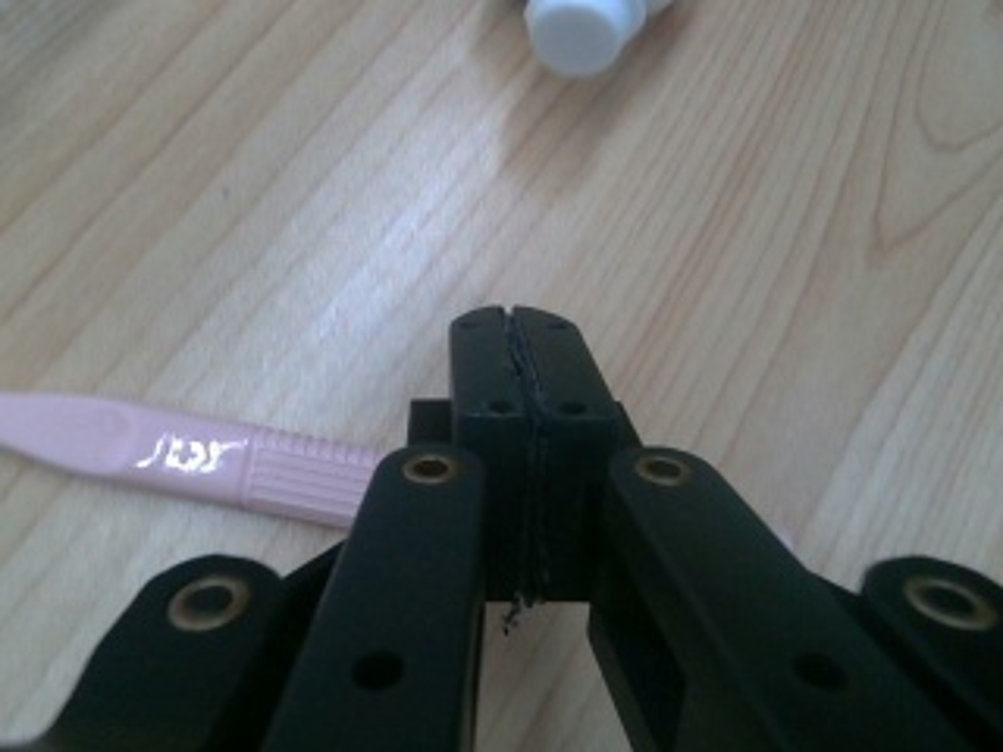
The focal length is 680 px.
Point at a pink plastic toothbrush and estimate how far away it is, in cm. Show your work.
Location: (98, 443)
Endpoints: (77, 471), (92, 398)
Size in pixels = √((92 − 77)² + (471 − 398)²) = 75 px
True size ≈ 1.2 cm
Distance from the camera = focal length × true size ÷ size in pixels = 680 × 1.2 ÷ 75 = 10.9 cm
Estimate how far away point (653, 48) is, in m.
0.14
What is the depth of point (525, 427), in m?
0.08
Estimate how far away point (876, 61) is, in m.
0.14
